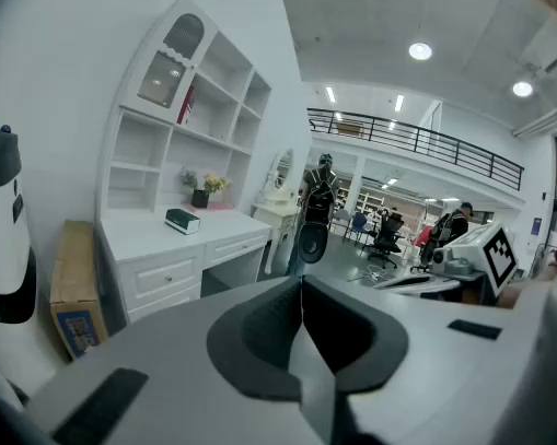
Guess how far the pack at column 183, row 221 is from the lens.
76.7 centimeters
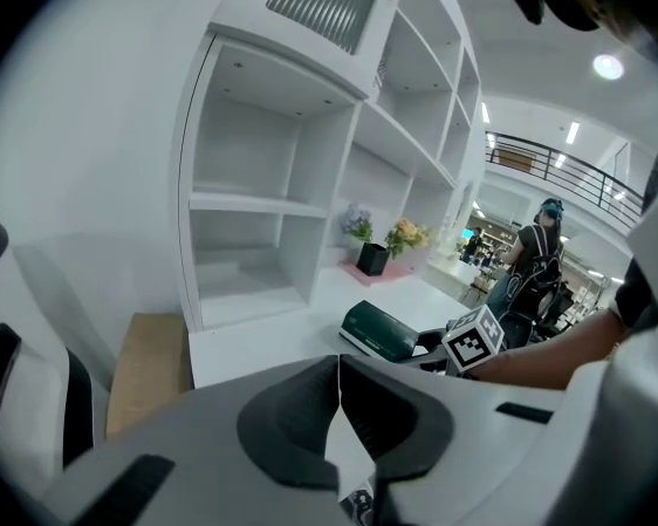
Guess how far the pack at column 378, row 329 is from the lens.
34.2 centimeters
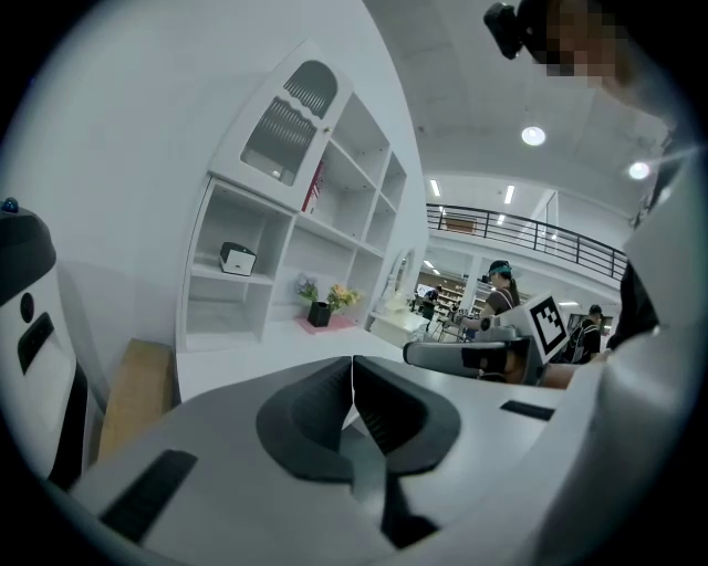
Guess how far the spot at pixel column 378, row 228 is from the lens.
111.5 centimeters
